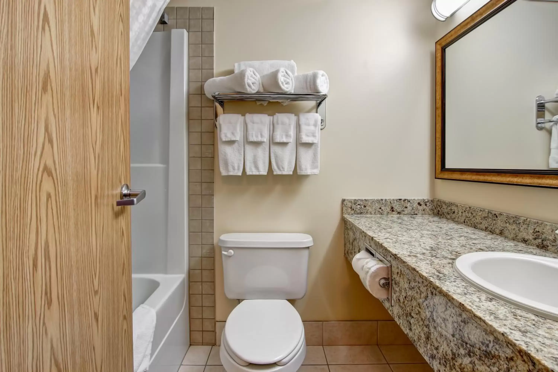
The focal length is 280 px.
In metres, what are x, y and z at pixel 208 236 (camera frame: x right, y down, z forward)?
(-0.41, 0.29, 1.61)

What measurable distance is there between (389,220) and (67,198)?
4.46 ft

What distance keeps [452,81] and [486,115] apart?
1.04 ft

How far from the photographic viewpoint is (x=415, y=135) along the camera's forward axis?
5.29ft

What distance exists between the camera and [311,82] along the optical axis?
140cm

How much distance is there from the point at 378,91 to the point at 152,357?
67.2 inches

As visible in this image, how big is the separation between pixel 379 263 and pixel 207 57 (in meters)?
1.39

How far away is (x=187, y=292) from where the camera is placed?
1.61 m

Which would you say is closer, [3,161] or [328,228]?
[3,161]

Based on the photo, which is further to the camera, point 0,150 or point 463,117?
point 463,117

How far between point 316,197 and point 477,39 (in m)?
1.07

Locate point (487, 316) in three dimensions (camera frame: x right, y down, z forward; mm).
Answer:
(404, 254, 541)

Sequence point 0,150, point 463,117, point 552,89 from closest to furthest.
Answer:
point 0,150
point 552,89
point 463,117

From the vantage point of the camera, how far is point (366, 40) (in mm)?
1581

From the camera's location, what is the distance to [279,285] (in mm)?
1461

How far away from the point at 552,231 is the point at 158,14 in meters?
1.73

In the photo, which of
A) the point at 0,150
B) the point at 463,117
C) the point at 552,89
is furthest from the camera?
the point at 463,117

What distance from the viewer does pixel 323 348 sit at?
5.28 feet

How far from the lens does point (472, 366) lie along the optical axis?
57cm

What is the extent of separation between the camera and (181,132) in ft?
5.09

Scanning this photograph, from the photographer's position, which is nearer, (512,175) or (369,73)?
(512,175)

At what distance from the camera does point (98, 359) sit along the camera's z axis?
0.66 meters

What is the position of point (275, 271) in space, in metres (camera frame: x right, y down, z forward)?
(-0.02, 0.45, 1.45)
